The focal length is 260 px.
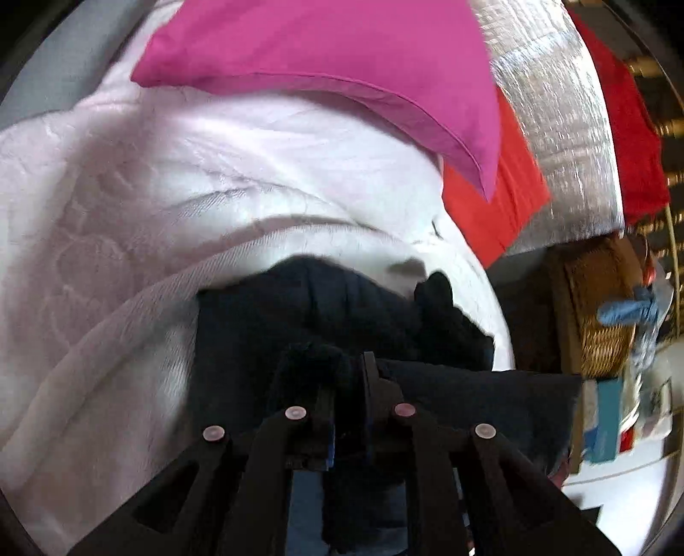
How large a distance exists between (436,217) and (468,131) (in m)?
0.21

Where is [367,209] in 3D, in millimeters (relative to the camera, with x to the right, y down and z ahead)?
(26, -83, 253)

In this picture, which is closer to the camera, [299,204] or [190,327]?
[190,327]

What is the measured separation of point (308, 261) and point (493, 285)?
1145mm

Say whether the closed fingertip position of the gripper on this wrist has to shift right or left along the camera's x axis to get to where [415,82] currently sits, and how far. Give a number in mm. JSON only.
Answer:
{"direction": "right", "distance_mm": 45}

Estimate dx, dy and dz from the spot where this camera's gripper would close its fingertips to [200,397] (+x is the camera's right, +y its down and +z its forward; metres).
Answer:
(-0.068, 0.016, -0.024)

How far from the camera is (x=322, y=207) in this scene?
21.7cm

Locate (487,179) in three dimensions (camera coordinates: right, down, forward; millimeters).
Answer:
(187, -144, 276)

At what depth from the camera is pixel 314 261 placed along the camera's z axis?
0.18 metres

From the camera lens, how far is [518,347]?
3.152ft

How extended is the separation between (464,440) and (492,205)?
63.6cm

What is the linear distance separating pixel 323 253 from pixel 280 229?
3.9 cm

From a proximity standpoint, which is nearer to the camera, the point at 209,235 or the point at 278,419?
the point at 278,419

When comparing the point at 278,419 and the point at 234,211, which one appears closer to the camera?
the point at 278,419

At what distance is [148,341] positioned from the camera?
0.321ft

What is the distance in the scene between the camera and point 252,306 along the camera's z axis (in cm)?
13.6

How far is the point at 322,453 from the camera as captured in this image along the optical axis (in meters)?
0.07

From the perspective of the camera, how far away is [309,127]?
7.55 inches

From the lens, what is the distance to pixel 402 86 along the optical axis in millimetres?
116

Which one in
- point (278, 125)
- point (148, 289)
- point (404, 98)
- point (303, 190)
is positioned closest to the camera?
point (148, 289)

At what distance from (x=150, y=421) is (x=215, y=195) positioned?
0.14 metres

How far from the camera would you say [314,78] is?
9.9 cm

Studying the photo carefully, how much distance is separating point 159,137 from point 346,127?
0.16 metres

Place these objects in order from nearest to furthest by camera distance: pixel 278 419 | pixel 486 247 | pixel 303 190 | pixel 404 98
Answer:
pixel 278 419
pixel 404 98
pixel 303 190
pixel 486 247

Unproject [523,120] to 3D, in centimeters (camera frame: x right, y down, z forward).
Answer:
(50.3, -47.6, 47.5)

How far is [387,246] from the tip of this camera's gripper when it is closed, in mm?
167

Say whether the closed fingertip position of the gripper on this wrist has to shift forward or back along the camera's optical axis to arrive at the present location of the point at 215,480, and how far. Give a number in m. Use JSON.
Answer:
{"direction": "back", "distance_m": 0.079}
